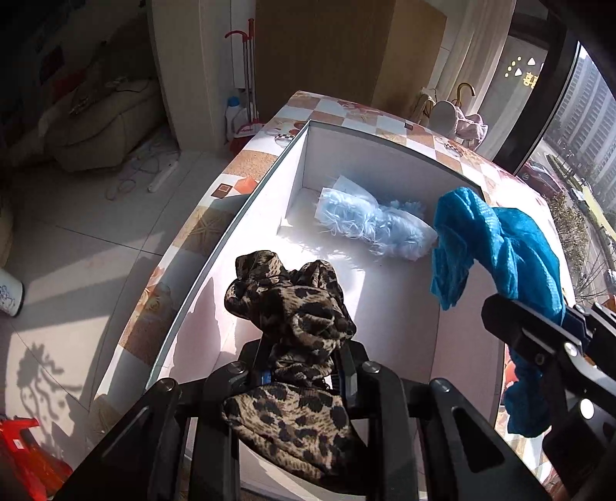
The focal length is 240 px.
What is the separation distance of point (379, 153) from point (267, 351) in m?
0.222

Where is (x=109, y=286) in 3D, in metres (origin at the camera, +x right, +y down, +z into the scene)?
(-0.806, 0.100, 0.750)

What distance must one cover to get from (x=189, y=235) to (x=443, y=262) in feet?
0.812

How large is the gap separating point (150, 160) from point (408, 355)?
1.543m

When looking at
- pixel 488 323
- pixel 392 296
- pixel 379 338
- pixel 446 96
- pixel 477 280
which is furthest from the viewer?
pixel 446 96

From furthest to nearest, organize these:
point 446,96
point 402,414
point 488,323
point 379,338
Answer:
point 446,96 → point 379,338 → point 488,323 → point 402,414

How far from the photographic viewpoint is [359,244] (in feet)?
0.846

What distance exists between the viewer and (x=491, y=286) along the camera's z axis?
0.478 feet

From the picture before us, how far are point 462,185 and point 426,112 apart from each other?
2.426 feet

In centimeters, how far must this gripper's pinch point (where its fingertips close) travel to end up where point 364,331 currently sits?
10.5

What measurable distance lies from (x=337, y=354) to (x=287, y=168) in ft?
0.558

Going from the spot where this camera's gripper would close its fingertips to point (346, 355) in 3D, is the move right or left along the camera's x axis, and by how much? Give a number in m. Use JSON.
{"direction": "right", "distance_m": 0.018}

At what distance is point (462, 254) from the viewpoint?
7.7 cm

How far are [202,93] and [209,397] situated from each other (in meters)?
1.243

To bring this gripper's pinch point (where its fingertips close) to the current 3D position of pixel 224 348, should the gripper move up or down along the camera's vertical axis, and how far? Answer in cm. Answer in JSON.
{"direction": "down", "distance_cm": 4.1}

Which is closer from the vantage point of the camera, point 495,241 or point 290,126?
point 495,241

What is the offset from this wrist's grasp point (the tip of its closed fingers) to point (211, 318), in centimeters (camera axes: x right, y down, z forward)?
(-6.1, 0.2, 1.8)

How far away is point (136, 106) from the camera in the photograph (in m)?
0.803

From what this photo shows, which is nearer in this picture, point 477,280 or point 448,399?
point 448,399

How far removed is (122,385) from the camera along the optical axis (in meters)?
0.158

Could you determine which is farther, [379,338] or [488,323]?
[379,338]

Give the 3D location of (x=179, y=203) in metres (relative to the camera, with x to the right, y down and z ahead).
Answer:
(-0.569, -0.279, 0.977)

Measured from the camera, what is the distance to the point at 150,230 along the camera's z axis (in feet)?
2.932

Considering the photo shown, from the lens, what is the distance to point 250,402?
0.190ft

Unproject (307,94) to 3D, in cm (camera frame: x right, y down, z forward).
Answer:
(1.3, -39.0, 44.9)

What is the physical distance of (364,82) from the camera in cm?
74.6

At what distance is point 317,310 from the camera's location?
0.265 ft
